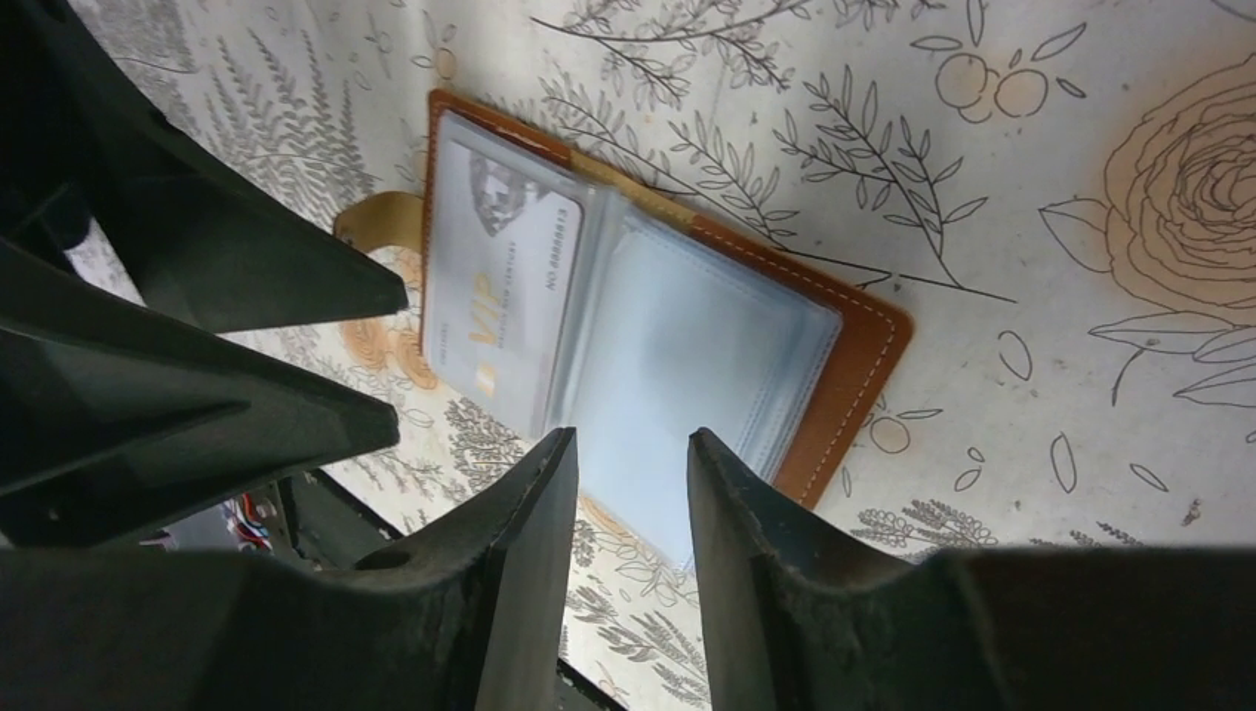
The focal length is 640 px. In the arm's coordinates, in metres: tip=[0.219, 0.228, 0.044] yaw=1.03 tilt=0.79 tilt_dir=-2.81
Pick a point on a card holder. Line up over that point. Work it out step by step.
Card holder: at (639, 329)
Where the gripper would land: (693, 401)
Offset right in the picture ≈ -0.017 m
Offset up in the picture ≈ 0.017 m
Picture right, in the arm's axes = (cos(yaw), sin(yaw)) = (cos(1.03), sin(1.03)) = (0.515, 0.857)
Picture up, in the arm's axes = (-sin(yaw), cos(yaw)) = (-0.857, 0.515)
Move = offset right × picture right + offset up × picture up = -0.017 × (0.515, 0.857) + 0.017 × (-0.857, 0.515) = (-0.023, -0.006) m
Target = tip + move = (0.219, 0.228) + (-0.023, -0.006) = (0.196, 0.222) m
Length of the move = √((-0.023)² + (-0.006)²) = 0.024 m
Already lined up (within 0.02 m)? 0.024 ≥ 0.02, so no
